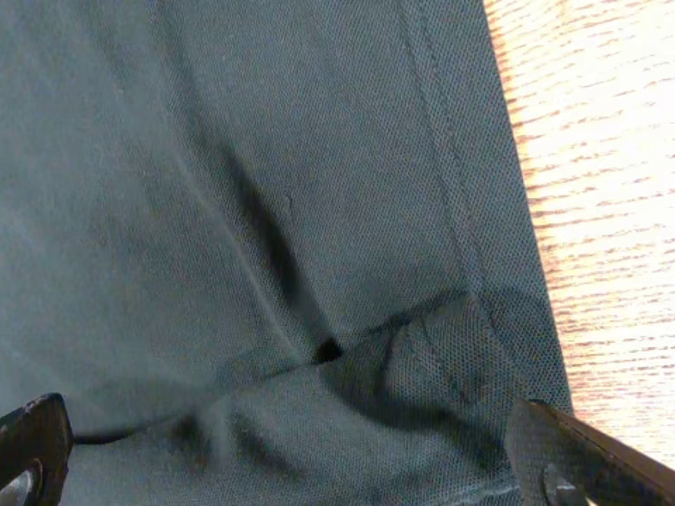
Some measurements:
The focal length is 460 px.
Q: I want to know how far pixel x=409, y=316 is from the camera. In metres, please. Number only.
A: 0.134
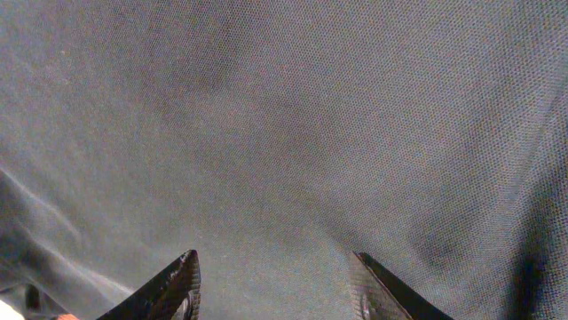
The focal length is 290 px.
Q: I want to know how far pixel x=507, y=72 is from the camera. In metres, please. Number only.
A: 0.089
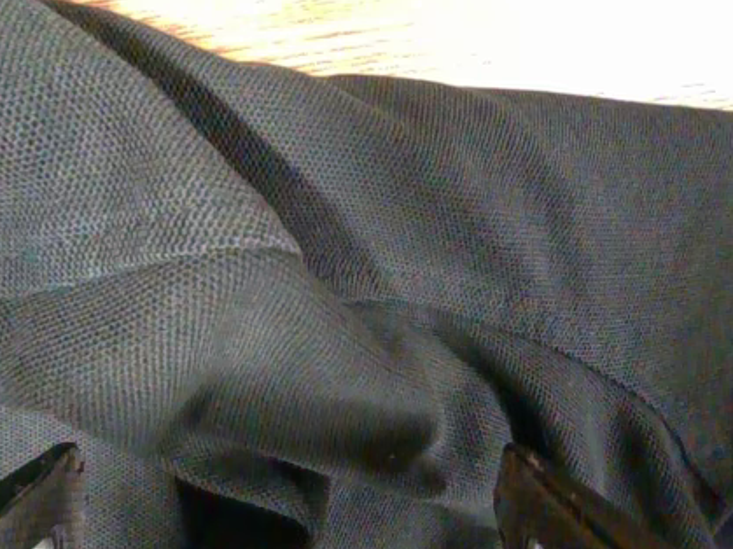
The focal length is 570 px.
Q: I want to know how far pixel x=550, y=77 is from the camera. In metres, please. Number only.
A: 0.134
